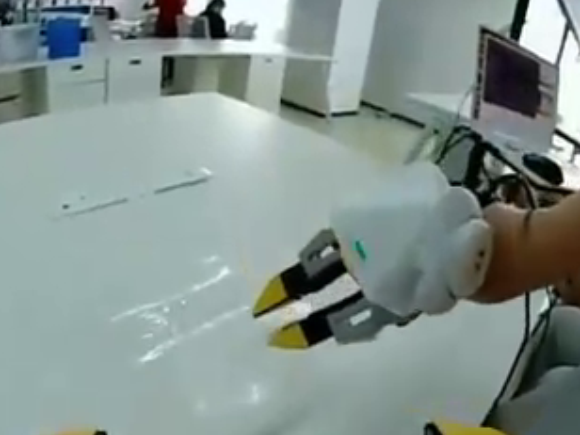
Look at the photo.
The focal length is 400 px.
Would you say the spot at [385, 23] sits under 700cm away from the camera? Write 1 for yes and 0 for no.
1
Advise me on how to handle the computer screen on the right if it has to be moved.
Check for attached cables first, then hold it by its frame or stand without pressing on the display.
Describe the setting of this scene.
It is a bright indoor room like a lab or office, with a large glossy white table in front and white counters behind.
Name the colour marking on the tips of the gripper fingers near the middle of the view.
Yellow tips on black fingers
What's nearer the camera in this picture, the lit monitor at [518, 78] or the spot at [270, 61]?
lit monitor at [518, 78]
